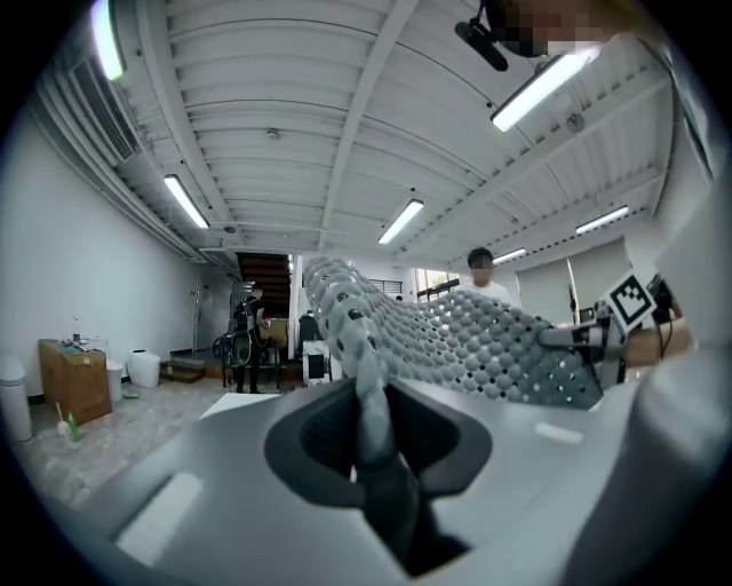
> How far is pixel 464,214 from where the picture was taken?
2.30 metres
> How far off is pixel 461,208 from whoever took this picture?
2.28 metres
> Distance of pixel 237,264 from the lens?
3.64 metres
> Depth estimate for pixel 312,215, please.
2.64 metres
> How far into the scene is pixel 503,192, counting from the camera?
1.96 metres
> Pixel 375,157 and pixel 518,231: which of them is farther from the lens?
Pixel 518,231
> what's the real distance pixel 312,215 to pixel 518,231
4.11 metres
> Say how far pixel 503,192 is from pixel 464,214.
0.69 metres
